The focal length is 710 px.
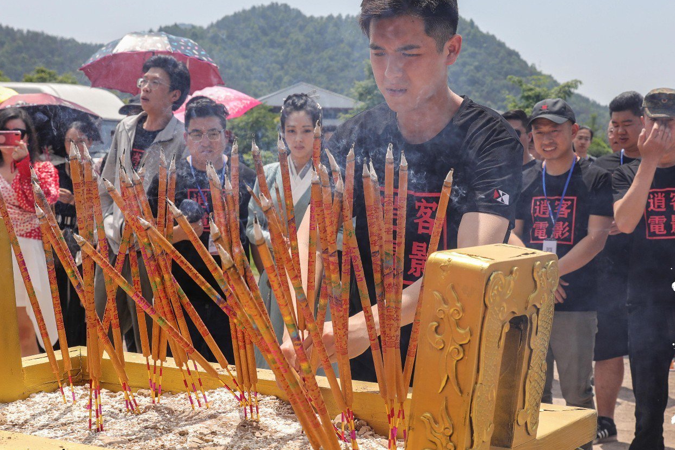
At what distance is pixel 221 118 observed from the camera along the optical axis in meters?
3.29

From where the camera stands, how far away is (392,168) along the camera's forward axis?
4.96 ft

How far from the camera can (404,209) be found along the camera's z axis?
1.55m

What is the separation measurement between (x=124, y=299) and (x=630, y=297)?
259cm

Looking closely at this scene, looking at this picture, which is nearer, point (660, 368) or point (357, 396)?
point (357, 396)

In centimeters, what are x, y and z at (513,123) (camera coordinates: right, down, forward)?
(115, -66, 455)

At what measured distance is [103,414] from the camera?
192 centimetres

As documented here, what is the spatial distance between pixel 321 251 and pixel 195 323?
0.39 m

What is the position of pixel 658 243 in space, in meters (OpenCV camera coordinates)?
(1.61, 0.09, 3.47)

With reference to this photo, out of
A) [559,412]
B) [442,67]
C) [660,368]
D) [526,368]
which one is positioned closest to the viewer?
[526,368]

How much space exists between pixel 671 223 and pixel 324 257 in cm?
265

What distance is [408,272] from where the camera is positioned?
213cm

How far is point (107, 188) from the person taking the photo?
5.21 ft

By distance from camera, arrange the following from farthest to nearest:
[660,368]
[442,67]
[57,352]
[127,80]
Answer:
[127,80]
[660,368]
[57,352]
[442,67]

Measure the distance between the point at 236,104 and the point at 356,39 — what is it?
2.43 m

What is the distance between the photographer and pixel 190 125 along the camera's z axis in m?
3.31

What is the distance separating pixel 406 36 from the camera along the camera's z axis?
180 cm

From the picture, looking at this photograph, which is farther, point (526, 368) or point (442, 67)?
point (442, 67)

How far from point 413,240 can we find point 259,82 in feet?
9.52

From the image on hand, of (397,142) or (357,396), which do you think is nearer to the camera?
(357,396)

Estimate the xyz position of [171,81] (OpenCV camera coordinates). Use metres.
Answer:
(-0.85, -0.73, 3.60)

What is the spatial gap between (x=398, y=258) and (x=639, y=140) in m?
2.23

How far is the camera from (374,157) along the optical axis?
2184 mm
